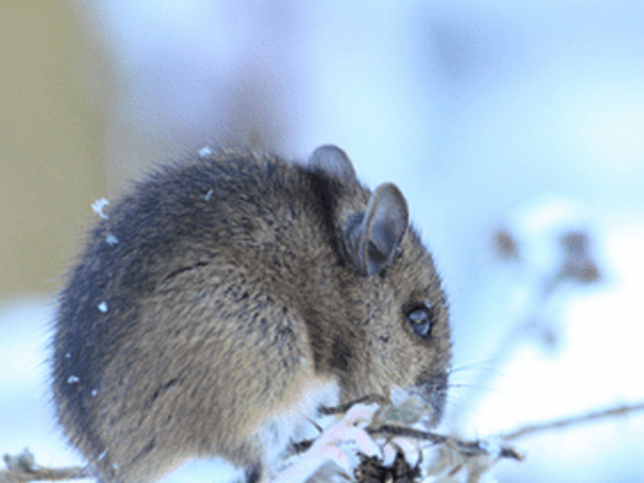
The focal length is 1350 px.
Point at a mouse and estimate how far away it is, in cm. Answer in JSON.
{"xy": [243, 322], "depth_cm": 22.3}
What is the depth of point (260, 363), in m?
0.224
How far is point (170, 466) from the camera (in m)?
0.217
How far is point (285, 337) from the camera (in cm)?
23.0
